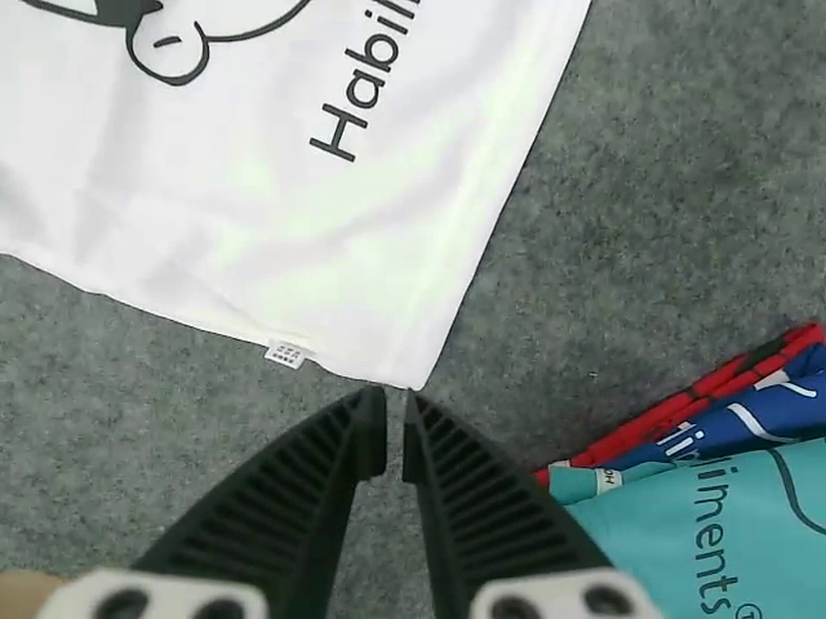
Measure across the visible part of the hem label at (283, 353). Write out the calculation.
Actual size: about 1.6 cm
Edge pixels: (268, 348), (303, 361)
Apparent size = sqrt((303 - 268)^2 + (361 - 348)^2) = 37 px
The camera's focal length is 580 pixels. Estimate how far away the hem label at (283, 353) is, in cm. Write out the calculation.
Depth = focal length * actual size / apparent size = 580 * 1.6 / 37 = 25.1 cm
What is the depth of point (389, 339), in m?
0.25
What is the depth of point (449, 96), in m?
0.23
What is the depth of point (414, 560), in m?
0.28
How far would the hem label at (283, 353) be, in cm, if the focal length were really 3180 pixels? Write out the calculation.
Depth = focal length * actual size / apparent size = 3180 * 1.6 / 37 = 137.5 cm
